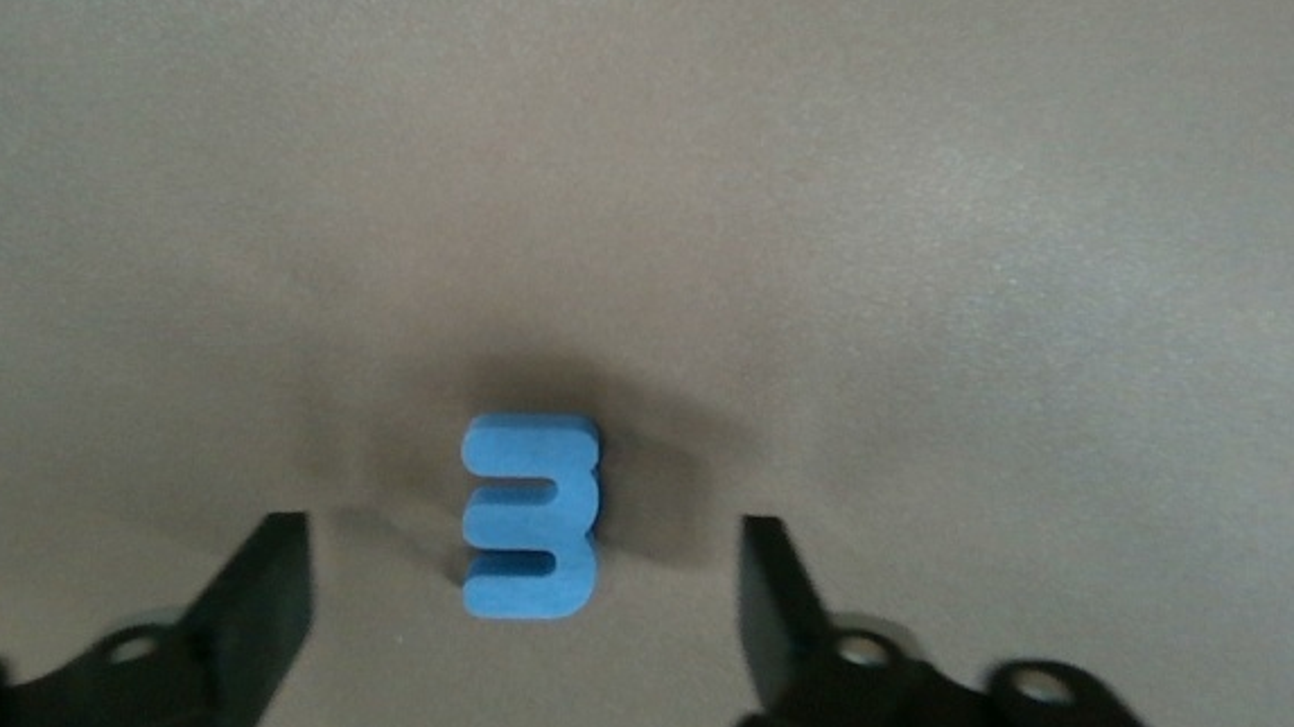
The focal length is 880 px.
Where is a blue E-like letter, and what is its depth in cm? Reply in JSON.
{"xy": [534, 570], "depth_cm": 15.8}
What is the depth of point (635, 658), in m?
0.17
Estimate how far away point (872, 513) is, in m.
0.16
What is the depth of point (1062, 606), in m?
0.17
